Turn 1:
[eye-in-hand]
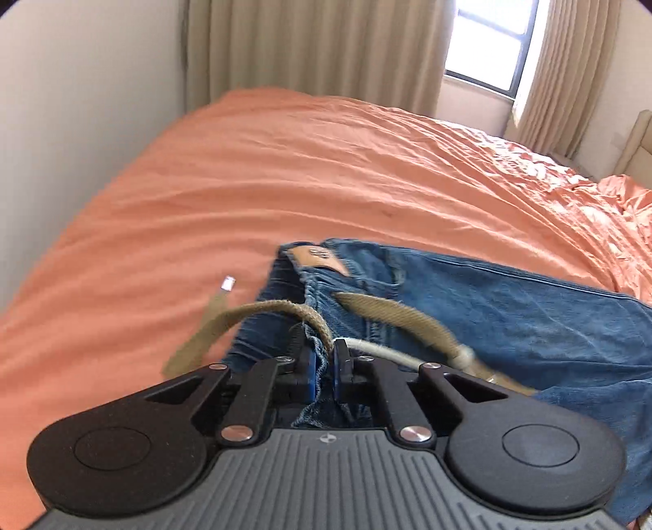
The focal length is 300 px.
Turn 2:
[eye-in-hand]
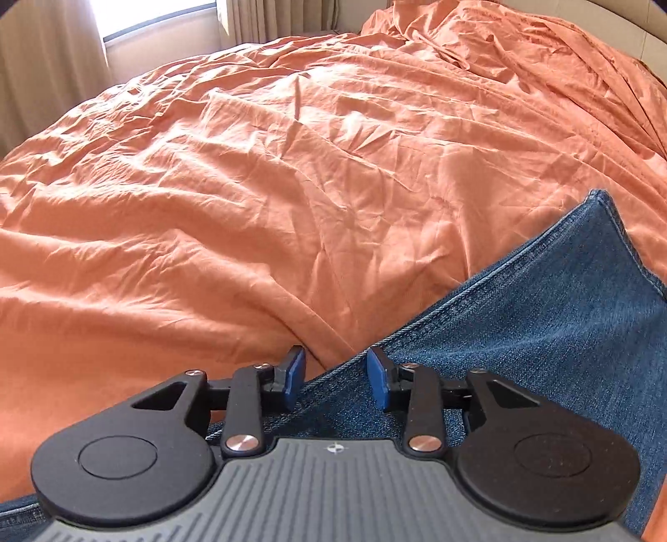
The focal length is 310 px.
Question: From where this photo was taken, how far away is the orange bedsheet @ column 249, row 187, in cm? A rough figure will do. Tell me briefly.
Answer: It's roughly 23 centimeters from the lens.

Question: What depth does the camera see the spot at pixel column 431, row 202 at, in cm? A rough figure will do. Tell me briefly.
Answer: Estimated at 22 centimeters.

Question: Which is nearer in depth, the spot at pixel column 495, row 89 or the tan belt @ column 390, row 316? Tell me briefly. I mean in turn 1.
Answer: The nearer one is the tan belt @ column 390, row 316.

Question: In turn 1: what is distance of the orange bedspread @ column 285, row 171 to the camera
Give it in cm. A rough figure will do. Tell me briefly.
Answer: The camera is 51 centimeters from the orange bedspread @ column 285, row 171.

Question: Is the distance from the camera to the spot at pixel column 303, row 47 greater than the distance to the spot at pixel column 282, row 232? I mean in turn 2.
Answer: Yes.

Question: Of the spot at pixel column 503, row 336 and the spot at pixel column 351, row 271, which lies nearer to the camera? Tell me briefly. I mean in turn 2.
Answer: It's the spot at pixel column 503, row 336.

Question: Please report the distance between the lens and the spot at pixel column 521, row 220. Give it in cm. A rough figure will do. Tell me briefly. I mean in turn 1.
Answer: Close to 54 centimeters.

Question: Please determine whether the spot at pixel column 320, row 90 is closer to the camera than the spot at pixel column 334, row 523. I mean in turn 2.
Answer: No.

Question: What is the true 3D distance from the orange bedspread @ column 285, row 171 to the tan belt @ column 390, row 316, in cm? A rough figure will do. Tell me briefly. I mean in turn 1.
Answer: I get 36 centimeters.

